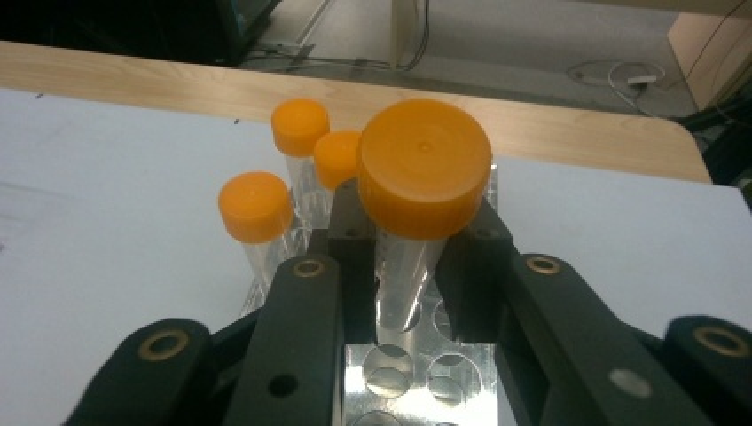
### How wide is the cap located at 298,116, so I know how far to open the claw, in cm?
I'd estimate 2.0 cm.

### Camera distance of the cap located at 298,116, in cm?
The depth is 13.9 cm.

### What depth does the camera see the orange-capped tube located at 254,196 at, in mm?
114 mm.

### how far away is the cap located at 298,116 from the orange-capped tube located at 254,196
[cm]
4.0 cm

